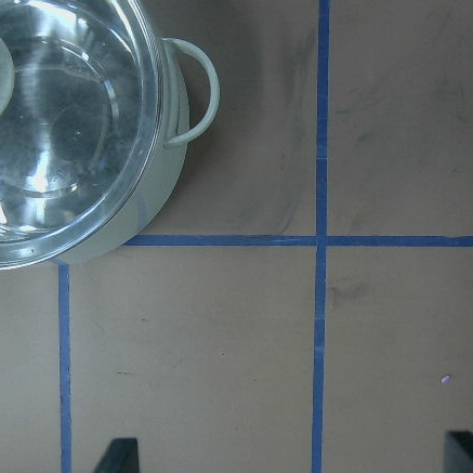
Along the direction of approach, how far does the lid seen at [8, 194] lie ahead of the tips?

~10 in

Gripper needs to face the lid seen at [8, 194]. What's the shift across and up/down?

left: 8 in; up: 3 in

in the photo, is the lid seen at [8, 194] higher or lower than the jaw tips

higher

